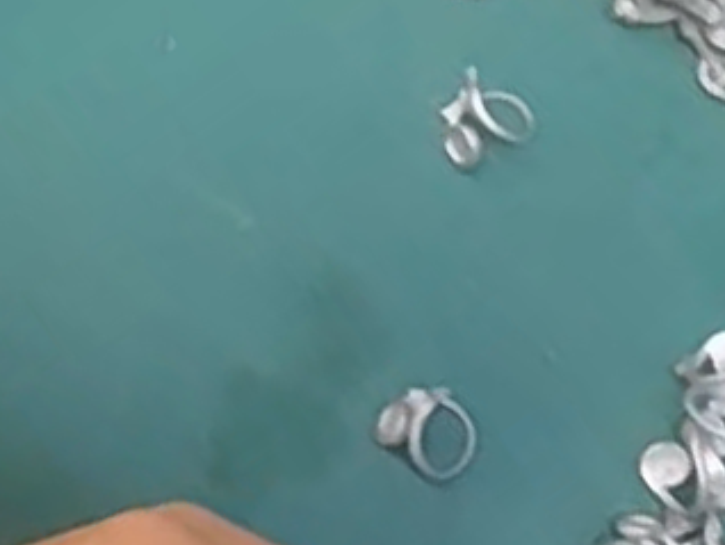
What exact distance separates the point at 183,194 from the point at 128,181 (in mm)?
14

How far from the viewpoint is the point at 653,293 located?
36.1 centimetres

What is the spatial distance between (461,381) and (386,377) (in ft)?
0.060

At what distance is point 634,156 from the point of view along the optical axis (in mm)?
370

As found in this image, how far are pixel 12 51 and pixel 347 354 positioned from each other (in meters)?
0.115

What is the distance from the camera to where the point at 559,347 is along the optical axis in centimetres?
36.0

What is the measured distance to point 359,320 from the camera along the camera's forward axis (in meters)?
0.362

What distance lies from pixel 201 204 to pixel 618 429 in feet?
0.380

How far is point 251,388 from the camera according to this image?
35.7cm

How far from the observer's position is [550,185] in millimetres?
369

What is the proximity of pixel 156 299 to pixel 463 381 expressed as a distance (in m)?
0.078

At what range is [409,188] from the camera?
0.369 metres

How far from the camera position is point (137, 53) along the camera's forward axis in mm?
375

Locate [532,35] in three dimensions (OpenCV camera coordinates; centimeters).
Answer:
(4.3, -6.1, 37.5)

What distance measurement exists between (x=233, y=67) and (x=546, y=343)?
10.5 cm

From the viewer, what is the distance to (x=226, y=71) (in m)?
0.376

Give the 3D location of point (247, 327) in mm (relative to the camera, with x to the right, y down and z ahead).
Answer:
(-28, 13, 360)

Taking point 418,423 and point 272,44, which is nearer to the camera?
point 418,423

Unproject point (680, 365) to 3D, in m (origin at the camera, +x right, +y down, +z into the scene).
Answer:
(0.076, 0.022, 0.355)
